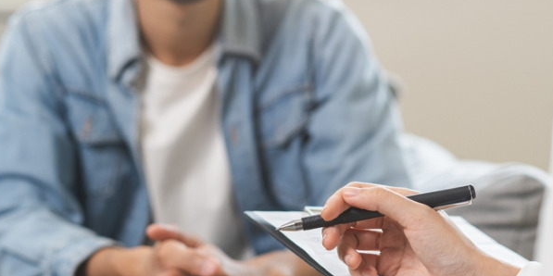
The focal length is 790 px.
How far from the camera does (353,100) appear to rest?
140cm

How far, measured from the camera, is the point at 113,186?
1.42 metres

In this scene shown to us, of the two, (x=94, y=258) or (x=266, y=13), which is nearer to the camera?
(x=94, y=258)

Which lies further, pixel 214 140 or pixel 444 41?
pixel 444 41

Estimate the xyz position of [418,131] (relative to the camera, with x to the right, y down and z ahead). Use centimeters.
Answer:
(43, -2, 240)

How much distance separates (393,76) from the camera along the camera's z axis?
7.74 feet

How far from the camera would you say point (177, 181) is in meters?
1.44

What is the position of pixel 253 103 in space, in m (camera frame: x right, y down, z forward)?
(-0.04, -0.06, 1.44)

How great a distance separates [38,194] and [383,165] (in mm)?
574

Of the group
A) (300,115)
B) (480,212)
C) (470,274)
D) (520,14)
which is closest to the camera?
(470,274)

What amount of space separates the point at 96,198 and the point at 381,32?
47.3 inches

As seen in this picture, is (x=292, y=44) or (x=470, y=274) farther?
(x=292, y=44)

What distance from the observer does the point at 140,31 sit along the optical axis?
1511 mm

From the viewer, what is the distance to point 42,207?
4.34 feet

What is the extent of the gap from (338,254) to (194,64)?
2.78 feet

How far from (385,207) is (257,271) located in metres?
0.61

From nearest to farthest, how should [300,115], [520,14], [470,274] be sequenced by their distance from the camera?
1. [470,274]
2. [300,115]
3. [520,14]

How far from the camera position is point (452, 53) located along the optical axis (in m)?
2.34

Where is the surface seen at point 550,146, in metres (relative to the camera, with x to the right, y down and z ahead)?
(0.83, 0.03, 2.35)

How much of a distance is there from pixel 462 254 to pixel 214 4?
3.15 ft

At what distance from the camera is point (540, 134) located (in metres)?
2.35

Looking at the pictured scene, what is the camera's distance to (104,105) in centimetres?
145

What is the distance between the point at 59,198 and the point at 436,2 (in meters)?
1.38
